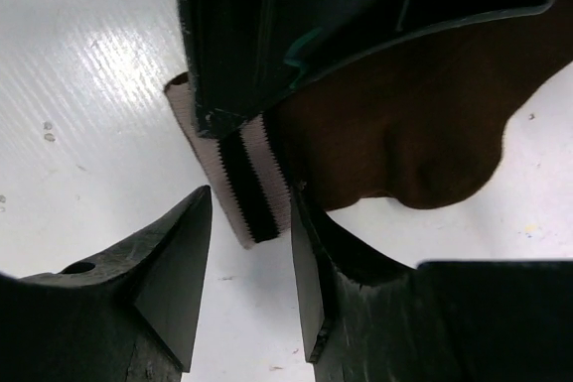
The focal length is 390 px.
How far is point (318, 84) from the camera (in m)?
0.172
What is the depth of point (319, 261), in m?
0.079
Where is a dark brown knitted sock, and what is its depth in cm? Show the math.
Position in the image: (404, 124)
Edge pixels: (291, 166), (536, 89)
Size in pixels = sqrt((536 - 291)^2 + (166 - 89)^2) = 257 px
Physical size: about 11.8 cm
Depth = focal length * physical size / size in pixels = 390 * 11.8 / 257 = 17.9 cm
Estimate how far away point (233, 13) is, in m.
0.111
